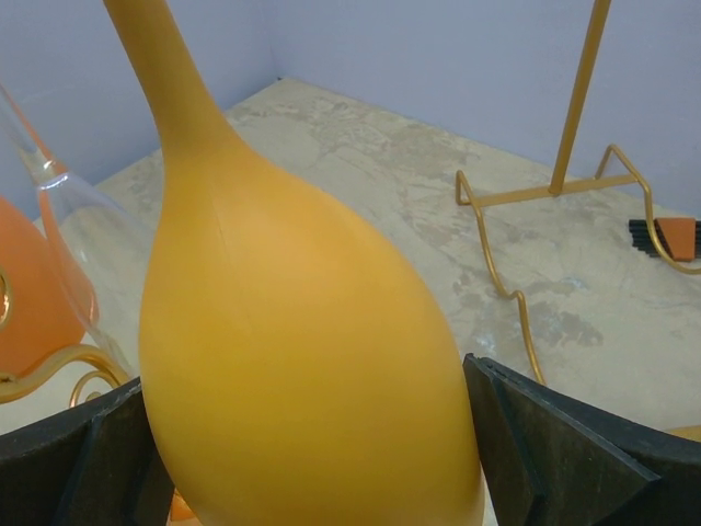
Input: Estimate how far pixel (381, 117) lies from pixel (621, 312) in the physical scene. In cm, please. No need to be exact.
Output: 40 centimeters.
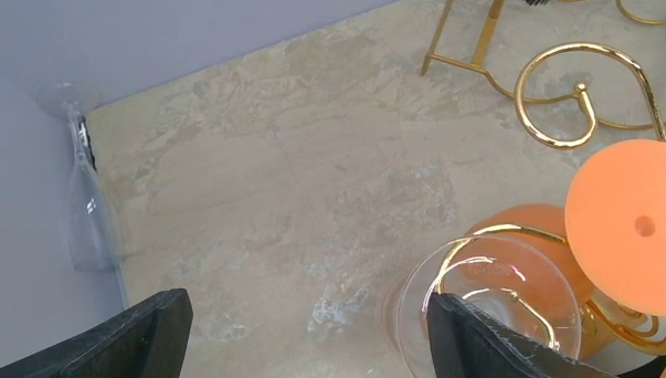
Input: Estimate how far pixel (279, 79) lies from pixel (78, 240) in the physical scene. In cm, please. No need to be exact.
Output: 30 centimeters.
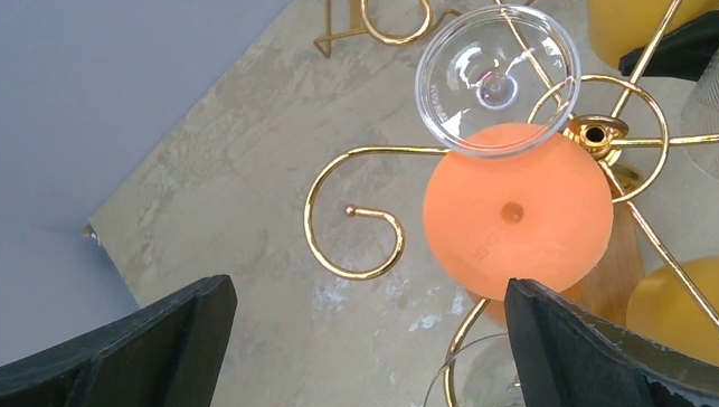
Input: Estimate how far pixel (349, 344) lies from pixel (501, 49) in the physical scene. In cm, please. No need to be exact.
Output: 42 centimeters.
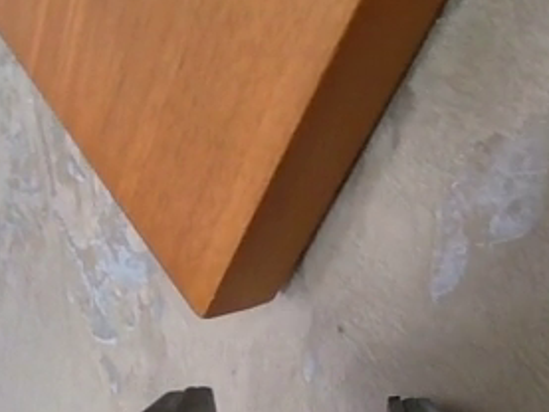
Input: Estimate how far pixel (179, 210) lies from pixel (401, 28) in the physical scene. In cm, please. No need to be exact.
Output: 5 centimeters.
